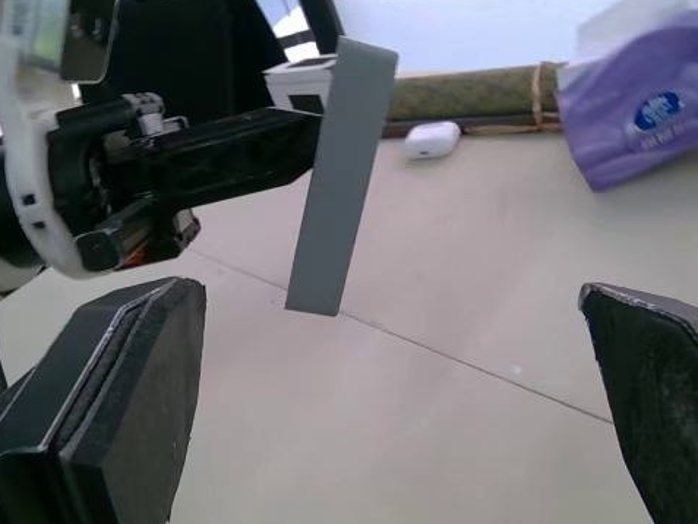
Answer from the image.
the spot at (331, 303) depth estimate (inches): 7.7
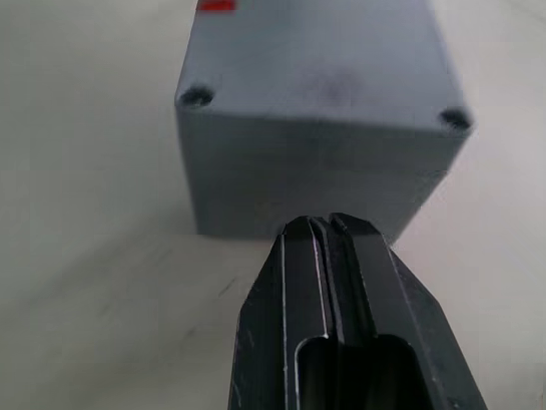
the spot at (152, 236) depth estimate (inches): 5.3
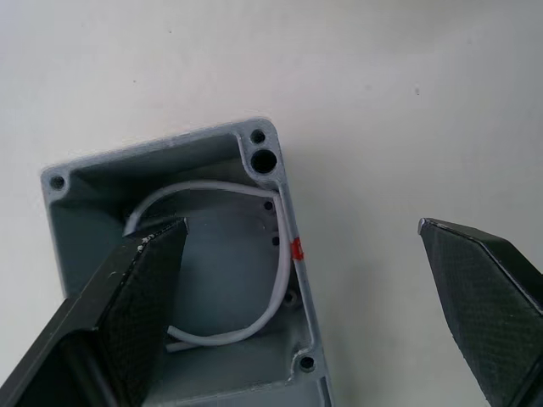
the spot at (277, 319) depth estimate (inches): 4.8
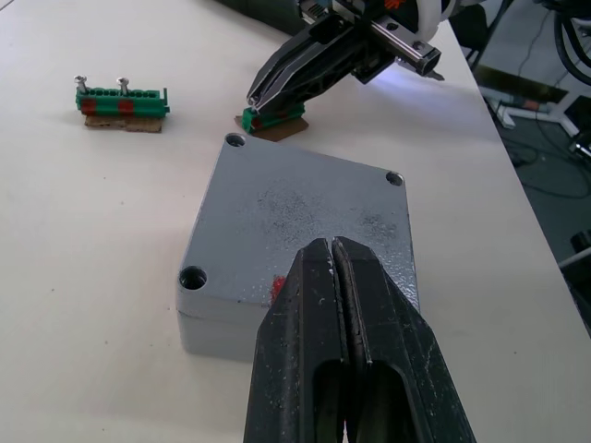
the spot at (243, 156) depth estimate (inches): 5.6
